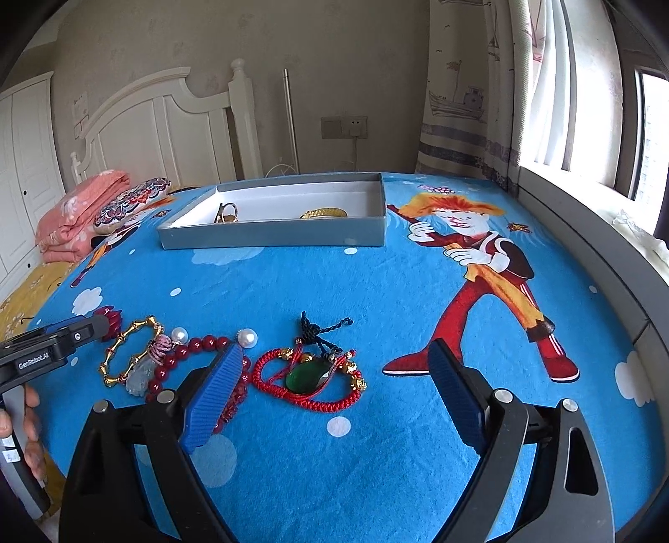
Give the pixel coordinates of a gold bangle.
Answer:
[323,214]

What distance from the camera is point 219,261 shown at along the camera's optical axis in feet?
0.867

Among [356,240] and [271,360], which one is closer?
[271,360]

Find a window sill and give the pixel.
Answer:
(585,234)

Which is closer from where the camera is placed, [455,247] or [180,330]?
[180,330]

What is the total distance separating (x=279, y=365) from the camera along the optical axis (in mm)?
158

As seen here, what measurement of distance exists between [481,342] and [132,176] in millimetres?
1612

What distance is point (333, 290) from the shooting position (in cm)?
21.3

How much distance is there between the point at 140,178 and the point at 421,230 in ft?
4.759

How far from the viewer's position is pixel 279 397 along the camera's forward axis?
0.135 m

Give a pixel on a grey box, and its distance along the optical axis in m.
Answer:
[271,238], 0.271 m

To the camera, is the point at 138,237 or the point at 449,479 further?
the point at 138,237

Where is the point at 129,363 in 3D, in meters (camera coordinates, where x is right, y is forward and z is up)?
(-0.160, 0.144, -0.067)

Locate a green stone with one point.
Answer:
(309, 376)

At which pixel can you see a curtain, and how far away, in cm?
(460,104), 50.0 cm

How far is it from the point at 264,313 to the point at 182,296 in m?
0.097

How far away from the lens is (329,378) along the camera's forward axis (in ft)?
0.471

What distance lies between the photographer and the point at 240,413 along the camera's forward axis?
13.0 cm

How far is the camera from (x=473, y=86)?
45.8 cm

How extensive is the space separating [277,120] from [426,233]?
35.29 inches

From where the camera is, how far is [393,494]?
0.089 m

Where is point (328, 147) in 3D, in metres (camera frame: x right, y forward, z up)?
(-0.030, 0.929, 0.509)
